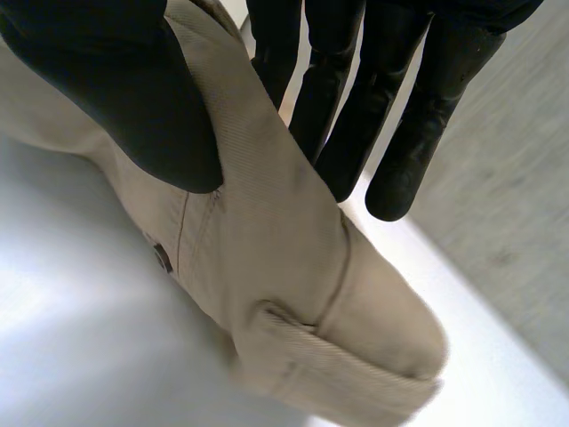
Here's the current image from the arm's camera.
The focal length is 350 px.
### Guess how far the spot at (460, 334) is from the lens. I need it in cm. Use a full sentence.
The spot at (460, 334) appears at a camera distance of 48.3 cm.

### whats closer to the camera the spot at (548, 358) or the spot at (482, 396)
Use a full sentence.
Looking at the spot at (548, 358) and the spot at (482, 396), the camera sits closer to the spot at (482, 396).

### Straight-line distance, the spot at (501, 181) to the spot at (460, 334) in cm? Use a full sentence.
The spot at (501, 181) and the spot at (460, 334) are 25.5 cm apart.

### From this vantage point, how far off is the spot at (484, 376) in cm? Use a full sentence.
The range from the camera to the spot at (484, 376) is 45.0 cm.

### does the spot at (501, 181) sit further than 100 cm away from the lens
No.

